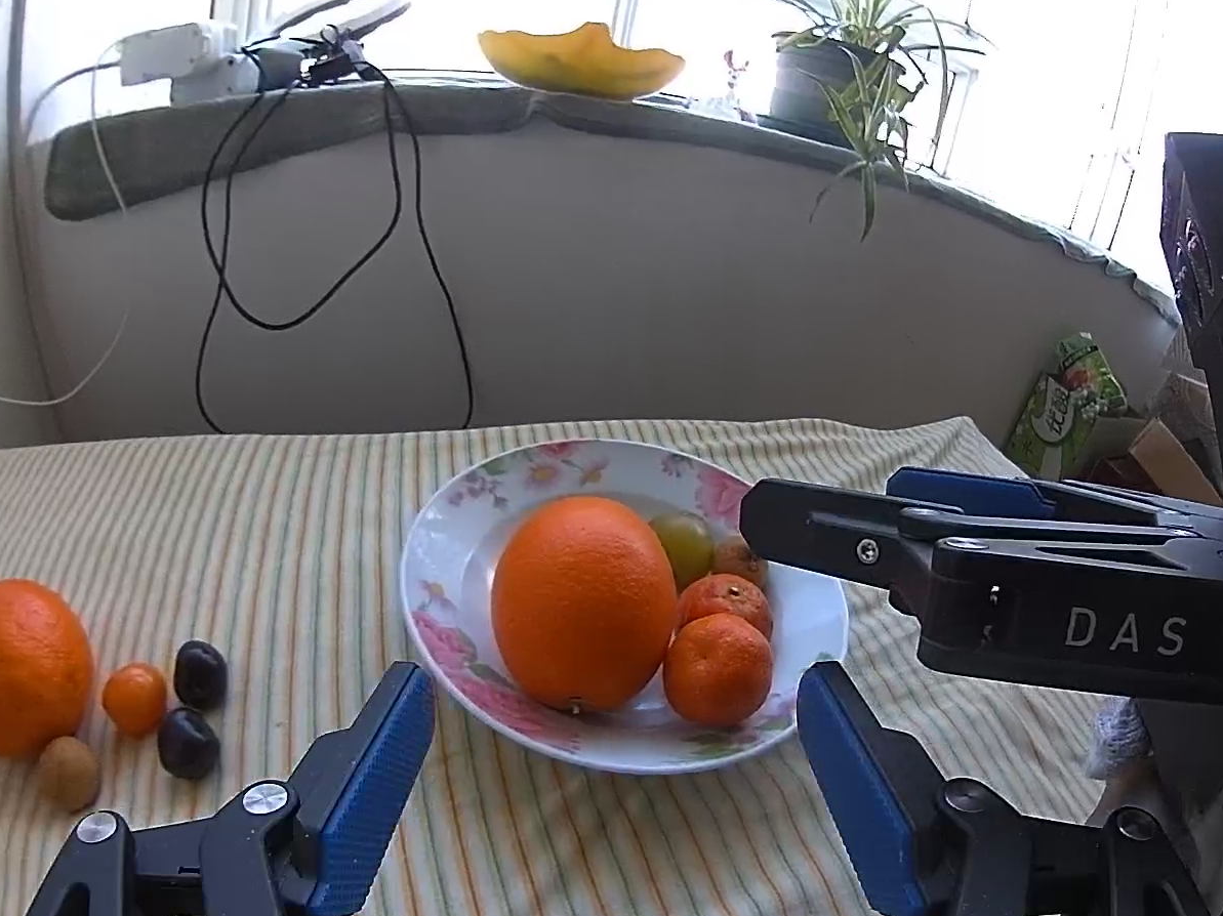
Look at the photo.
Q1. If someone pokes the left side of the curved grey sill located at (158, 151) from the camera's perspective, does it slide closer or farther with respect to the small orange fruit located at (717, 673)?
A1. closer

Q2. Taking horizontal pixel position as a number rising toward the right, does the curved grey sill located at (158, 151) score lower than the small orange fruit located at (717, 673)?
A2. yes

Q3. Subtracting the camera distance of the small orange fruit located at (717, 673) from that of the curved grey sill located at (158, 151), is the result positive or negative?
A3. positive

